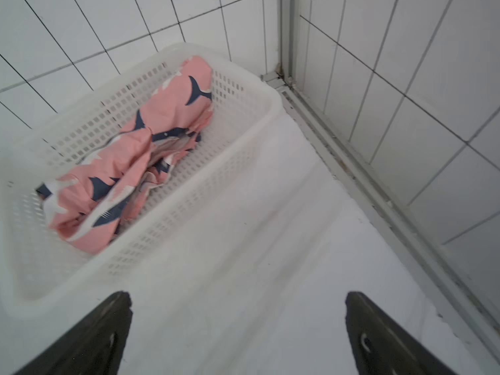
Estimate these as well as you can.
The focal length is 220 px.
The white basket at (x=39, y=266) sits 0.27 m from the gripper's fingertips.
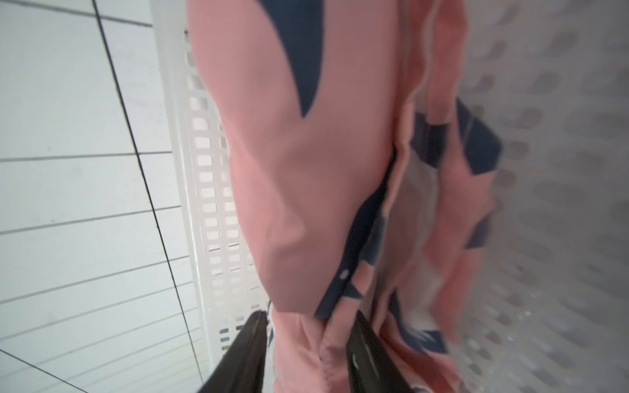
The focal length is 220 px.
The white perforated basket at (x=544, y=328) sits 0.08 m from the gripper's fingertips.
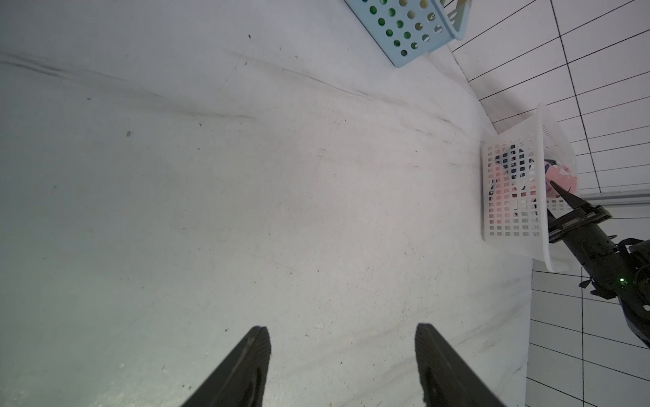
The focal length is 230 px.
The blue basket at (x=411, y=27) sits 0.31 m from the gripper's fingertips.
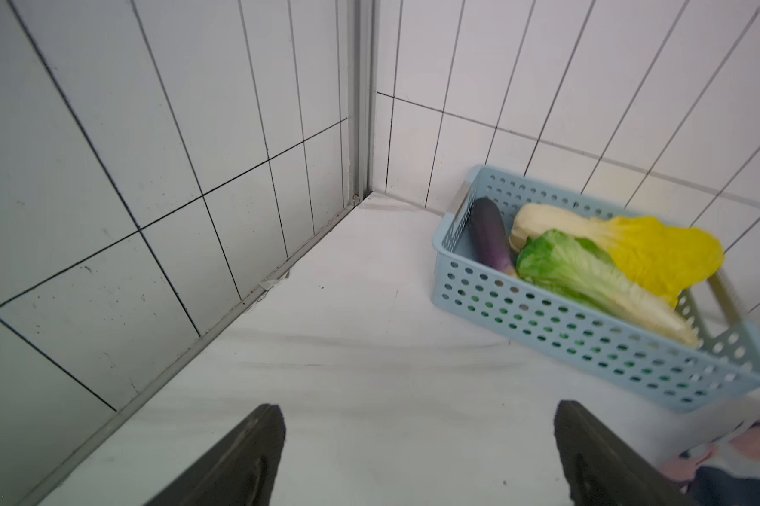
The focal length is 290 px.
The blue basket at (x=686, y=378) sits 0.29 m from the gripper's fingertips.
